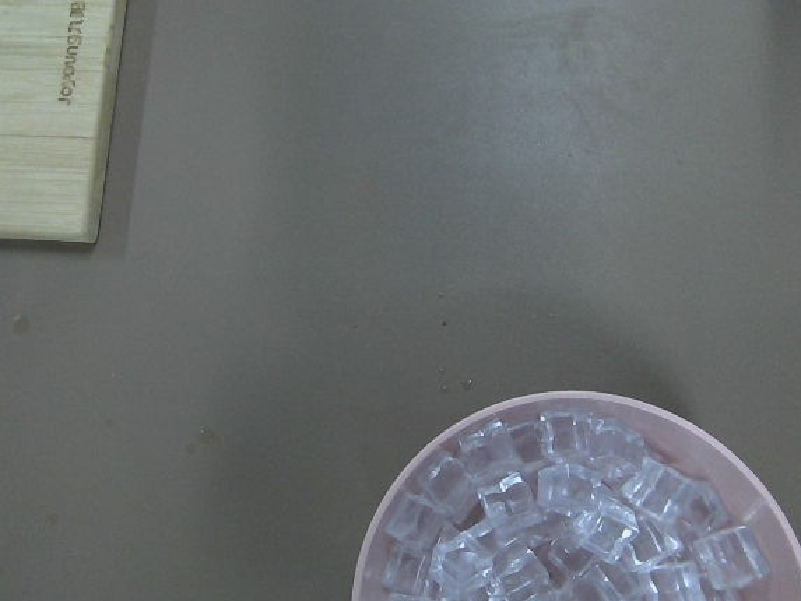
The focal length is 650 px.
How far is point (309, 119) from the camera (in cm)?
41.7
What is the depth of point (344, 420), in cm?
39.6
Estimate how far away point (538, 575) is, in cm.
33.4
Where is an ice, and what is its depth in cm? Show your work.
Location: (733, 562)
Edges: (704, 571), (756, 545)
Size in pixels = √((756 - 704)² + (571 - 545)²) = 58 px
True size ≈ 2.7 cm
Distance from the camera = focal length · true size / size in pixels = 650 · 2.7 / 58 = 30.3 cm
